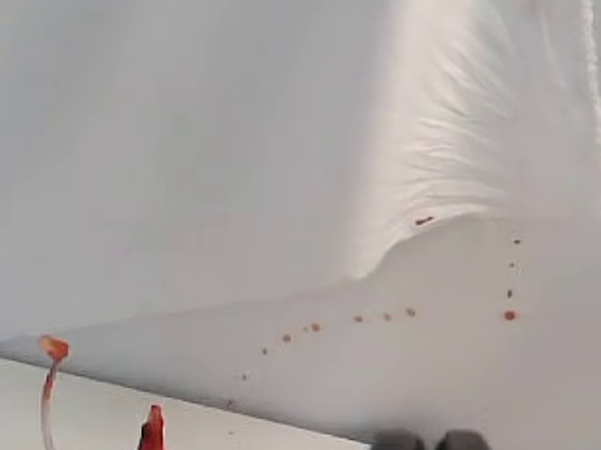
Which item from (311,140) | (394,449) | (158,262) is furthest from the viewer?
(158,262)

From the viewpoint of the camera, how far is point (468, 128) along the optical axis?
0.719 meters

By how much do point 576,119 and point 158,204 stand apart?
34.9 centimetres

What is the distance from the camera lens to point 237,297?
32.49 inches

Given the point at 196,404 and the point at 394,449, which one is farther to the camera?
the point at 196,404

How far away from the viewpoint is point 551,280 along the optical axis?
29.45 inches

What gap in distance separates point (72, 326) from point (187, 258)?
0.138 m

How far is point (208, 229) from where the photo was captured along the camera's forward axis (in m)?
0.810

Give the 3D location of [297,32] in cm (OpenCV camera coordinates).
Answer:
(-0.1, -14.2, 72.4)

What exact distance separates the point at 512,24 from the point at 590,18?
0.183 ft

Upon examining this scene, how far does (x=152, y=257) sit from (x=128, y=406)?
0.136 metres

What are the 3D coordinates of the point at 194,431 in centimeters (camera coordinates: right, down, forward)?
(-9.0, 17.8, 83.0)

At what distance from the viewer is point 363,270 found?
0.773m

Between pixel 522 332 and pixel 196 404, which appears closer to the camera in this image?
pixel 522 332

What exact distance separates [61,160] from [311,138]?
22.5cm

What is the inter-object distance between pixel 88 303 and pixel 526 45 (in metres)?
0.446

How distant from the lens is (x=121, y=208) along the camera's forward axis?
0.832 m

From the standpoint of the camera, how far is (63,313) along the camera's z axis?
89.1 centimetres

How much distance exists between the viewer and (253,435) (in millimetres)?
833

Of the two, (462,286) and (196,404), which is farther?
(196,404)

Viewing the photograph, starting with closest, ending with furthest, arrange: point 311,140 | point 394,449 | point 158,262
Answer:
point 394,449 < point 311,140 < point 158,262

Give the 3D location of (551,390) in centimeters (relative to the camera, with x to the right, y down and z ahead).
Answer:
(20.9, 13.8, 77.5)

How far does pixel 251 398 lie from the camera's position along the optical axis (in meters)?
0.864
